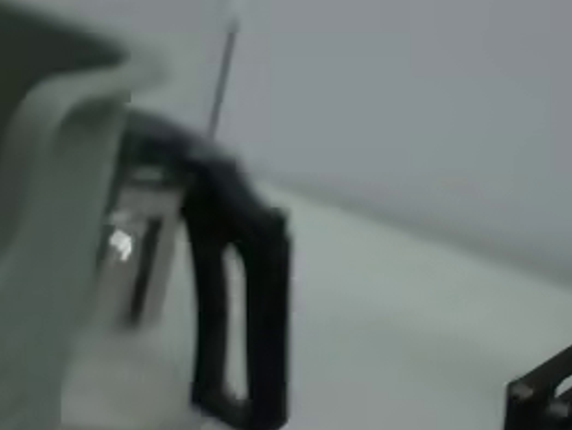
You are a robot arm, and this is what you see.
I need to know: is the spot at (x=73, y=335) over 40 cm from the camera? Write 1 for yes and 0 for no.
0
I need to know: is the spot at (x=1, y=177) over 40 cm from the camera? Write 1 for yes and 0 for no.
0
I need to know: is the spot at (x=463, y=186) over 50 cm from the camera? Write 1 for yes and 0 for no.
1
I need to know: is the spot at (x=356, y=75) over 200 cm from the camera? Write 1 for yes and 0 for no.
0
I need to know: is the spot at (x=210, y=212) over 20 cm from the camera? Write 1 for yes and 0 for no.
1
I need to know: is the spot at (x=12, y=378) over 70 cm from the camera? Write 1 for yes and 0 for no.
0
